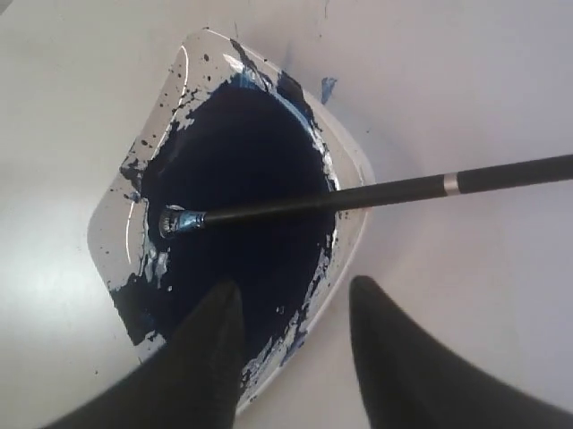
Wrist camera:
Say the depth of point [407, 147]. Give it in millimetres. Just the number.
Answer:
246
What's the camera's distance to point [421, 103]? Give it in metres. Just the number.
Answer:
0.245
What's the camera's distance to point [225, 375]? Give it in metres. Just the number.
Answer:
0.096
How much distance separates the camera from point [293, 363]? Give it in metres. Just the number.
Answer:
0.278
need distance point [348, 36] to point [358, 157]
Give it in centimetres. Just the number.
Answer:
8.8
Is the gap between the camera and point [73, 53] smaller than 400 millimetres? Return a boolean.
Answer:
false
